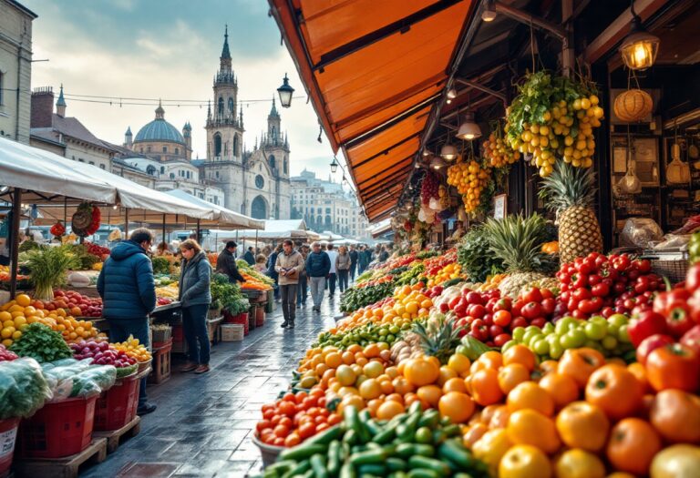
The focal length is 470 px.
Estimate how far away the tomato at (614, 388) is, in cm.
160.3
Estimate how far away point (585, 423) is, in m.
1.541
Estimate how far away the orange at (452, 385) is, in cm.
235.9
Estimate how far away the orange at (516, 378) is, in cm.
204.9
